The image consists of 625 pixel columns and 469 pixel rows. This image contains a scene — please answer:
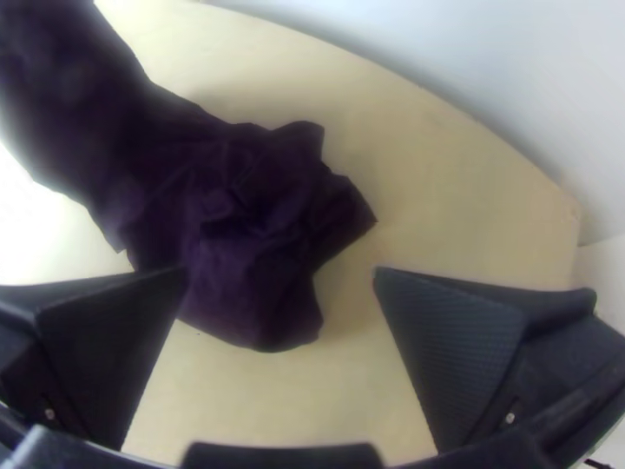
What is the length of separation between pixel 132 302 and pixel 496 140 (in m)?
0.44

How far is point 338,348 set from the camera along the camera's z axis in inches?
11.61

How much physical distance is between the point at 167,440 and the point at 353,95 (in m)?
0.49

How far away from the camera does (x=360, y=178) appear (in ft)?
1.06

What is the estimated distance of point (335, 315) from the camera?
30.0 cm

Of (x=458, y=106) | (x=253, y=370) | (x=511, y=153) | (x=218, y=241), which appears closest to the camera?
(x=218, y=241)

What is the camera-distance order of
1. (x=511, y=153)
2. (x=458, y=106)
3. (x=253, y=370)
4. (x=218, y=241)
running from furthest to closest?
1. (x=458, y=106)
2. (x=511, y=153)
3. (x=253, y=370)
4. (x=218, y=241)

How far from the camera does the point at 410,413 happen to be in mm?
285

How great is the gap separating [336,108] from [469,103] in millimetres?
288

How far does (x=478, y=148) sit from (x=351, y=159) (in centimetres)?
18.0

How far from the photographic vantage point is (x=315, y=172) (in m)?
0.26

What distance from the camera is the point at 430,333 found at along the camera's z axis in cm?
7.7

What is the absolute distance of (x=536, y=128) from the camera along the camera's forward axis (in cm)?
39.6

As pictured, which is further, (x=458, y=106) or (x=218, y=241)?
(x=458, y=106)

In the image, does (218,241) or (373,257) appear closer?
(218,241)

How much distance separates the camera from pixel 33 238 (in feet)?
0.94

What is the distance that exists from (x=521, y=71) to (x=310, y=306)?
0.44m

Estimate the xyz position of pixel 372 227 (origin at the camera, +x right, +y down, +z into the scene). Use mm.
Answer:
(65, -6, 316)

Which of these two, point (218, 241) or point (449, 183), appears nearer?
point (218, 241)

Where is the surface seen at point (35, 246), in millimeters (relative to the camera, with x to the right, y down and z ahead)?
(-389, 32, 286)

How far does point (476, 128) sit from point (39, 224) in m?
0.63

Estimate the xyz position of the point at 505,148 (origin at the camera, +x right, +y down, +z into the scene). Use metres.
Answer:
(0.275, -0.109, 0.342)

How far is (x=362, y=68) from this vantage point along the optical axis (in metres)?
0.35
